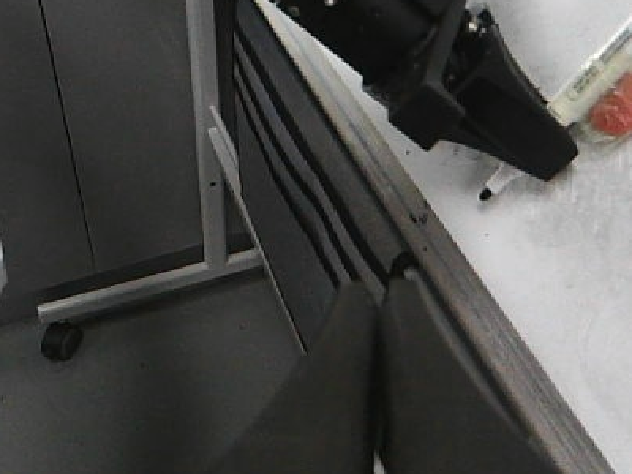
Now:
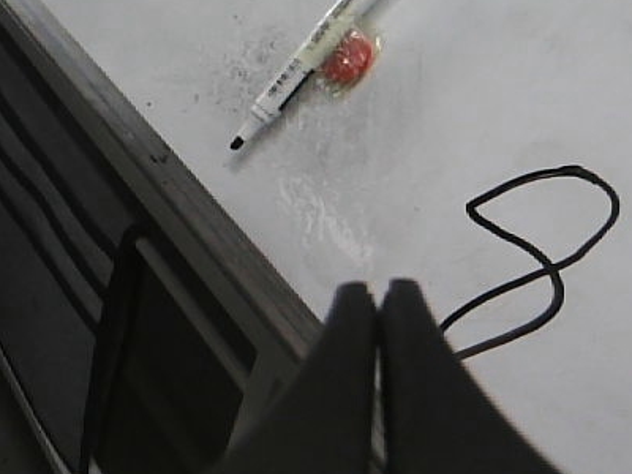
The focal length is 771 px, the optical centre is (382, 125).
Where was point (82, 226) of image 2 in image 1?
[355, 244]
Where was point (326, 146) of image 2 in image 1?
[605, 226]
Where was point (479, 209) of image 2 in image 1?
out of view
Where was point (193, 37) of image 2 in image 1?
hidden
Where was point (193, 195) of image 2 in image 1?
[454, 267]
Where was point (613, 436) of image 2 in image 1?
out of view
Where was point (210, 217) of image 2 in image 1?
[473, 297]
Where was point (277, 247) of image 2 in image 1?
[548, 346]
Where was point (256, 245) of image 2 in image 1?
[524, 340]
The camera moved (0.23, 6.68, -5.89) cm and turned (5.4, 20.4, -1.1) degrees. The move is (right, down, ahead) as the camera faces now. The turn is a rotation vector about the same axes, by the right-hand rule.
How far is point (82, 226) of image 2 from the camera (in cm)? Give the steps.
In image 1: (355, 244)
Lens distortion: small
Without the rotation = (355, 244) rotated by (-5.4, -20.4, 1.1) degrees = (57, 330)
Shift in y = 330 - 226 = 104 px
Pixels from centre = 330 - 125 = 205 px
Depth = (focal length · move down - pixels from centre · move ahead) / shift = (771 · 6.68 - 205 · (-5.89)) / 104 = (5150.28 - (-1207.45)) / 104 = 6357.73 / 104 = 61.1 cm
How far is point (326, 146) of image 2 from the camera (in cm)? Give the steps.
In image 1: (605, 226)
Lens distortion: small
Without the rotation = (605, 226) rotated by (-5.4, -20.4, 1.1) degrees = (323, 298)
Shift in y = 298 - 146 = 152 px
Pixels from centre = 298 - 125 = 173 px
Depth = (focal length · move down - pixels from centre · move ahead) / shift = (771 · 6.68 - 173 · (-5.89)) / 152 = (5150.28 - (-1018.97)) / 152 = 6169.25 / 152 = 40.6 cm
